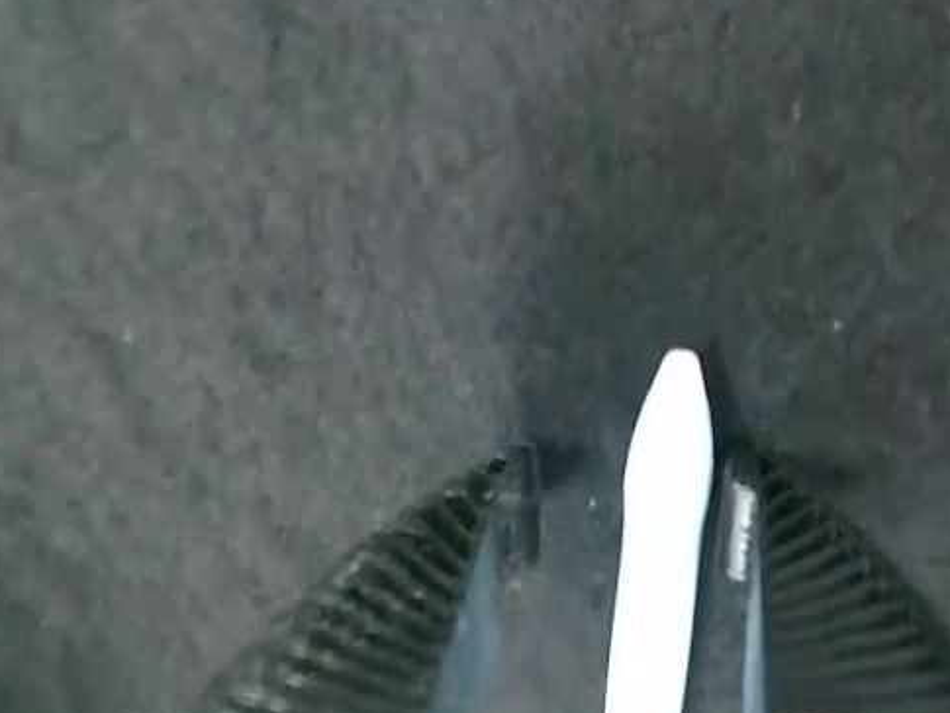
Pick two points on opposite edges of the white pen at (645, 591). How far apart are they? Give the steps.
Actual span ~ 1.1 cm
Edges: (617, 589), (693, 596)
Span in pixels = sqrt((693 - 617)**2 + (596 - 589)**2) = 76 px
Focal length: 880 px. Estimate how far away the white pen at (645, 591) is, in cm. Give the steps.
Depth = focal length * actual span / span in pixels = 880 * 1.1 / 76 = 12.7 cm
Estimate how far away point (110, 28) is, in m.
0.098
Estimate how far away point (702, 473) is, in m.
0.116
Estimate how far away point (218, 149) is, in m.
0.104
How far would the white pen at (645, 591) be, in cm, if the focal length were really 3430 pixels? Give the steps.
Depth = focal length * actual span / span in pixels = 3430 * 1.1 / 76 = 49.6 cm
